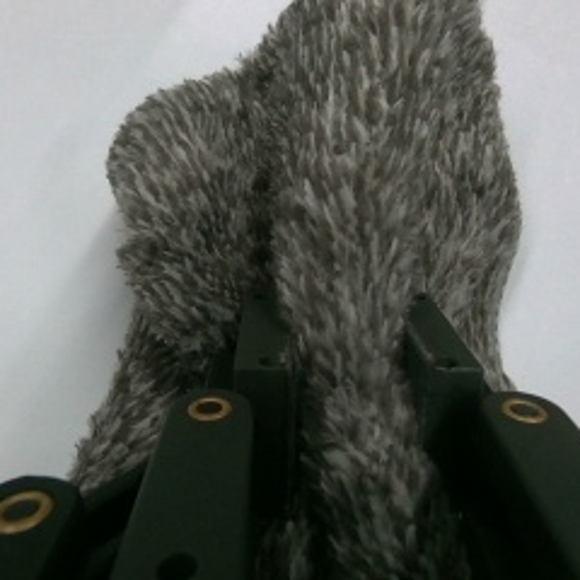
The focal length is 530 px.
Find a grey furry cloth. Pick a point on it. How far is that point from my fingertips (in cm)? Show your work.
Where the fingertips would meet: pixel (332, 325), depth ≈ 11.4 cm
Grey furry cloth: pixel (315, 180), depth ≈ 8.3 cm
Ahead = object depth - fingertip depth = 8.3 - 11.4 = -3.1 cm
Right of the fingertips ≈ -0.5 cm
Down from the fingertips ≈ -2.5 cm
Straight-line distance = √(ahead² + right² + down²) = √((-3.1)² + (-0.5)² + (-2.5)²) = 4.0 cm
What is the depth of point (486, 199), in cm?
10.4
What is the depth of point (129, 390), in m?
0.097
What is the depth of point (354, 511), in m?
0.071
